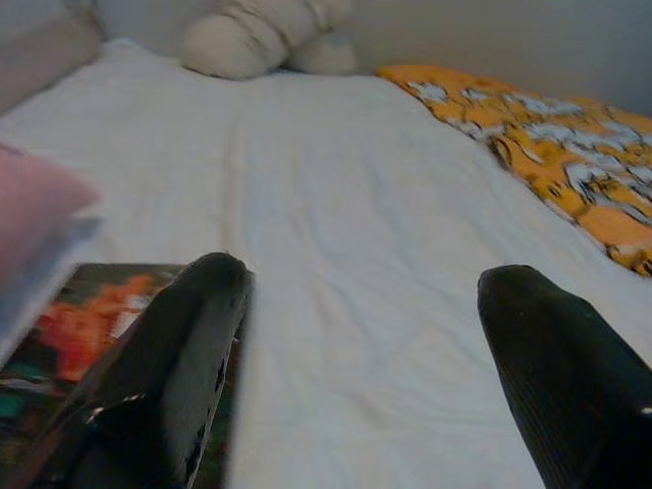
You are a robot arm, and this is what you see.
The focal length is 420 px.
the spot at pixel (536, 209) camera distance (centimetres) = 57
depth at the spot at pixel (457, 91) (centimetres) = 110
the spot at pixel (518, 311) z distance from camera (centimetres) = 8
